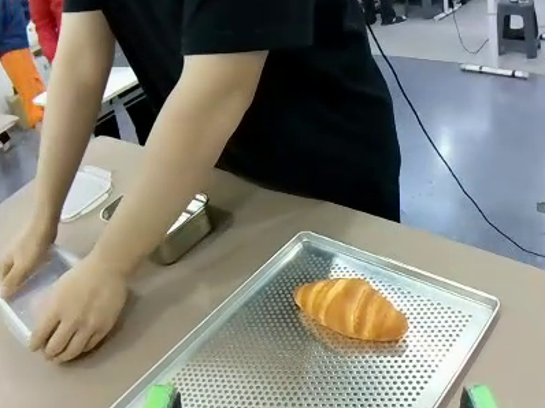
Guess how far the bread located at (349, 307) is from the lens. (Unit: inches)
21.3 inches.

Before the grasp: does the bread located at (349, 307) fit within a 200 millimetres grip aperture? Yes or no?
Yes.

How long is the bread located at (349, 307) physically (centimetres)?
12.7 centimetres.

